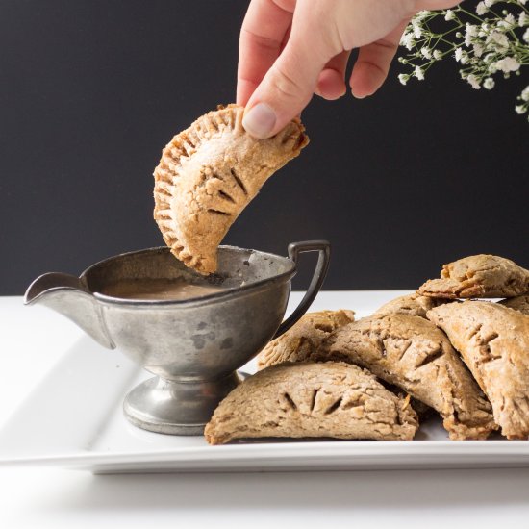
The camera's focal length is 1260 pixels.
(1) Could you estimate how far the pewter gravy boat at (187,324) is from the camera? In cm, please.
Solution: 60.3 cm
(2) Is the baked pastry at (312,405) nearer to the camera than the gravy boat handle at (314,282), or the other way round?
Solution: the baked pastry
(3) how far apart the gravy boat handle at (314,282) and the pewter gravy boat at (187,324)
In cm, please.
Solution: 10.6 cm
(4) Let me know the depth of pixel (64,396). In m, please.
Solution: 0.672 m
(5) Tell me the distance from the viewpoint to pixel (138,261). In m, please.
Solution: 0.688 m
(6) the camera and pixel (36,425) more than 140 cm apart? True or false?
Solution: false
